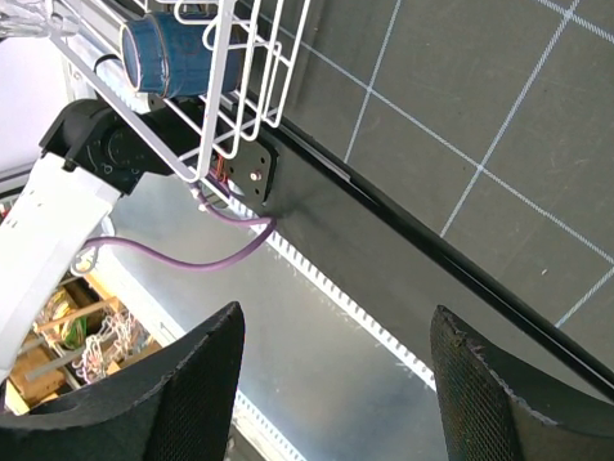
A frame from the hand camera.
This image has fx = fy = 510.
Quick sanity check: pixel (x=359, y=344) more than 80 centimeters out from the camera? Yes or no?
no
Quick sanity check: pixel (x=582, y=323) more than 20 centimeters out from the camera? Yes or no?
yes
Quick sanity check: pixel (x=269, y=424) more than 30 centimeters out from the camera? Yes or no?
yes
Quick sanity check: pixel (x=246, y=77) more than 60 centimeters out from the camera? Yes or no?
no
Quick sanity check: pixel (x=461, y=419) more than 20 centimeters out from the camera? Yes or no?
no
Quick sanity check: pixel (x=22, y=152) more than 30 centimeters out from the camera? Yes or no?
yes
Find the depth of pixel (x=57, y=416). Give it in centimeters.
6.8 centimeters
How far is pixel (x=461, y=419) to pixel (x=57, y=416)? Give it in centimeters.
7.7 centimeters
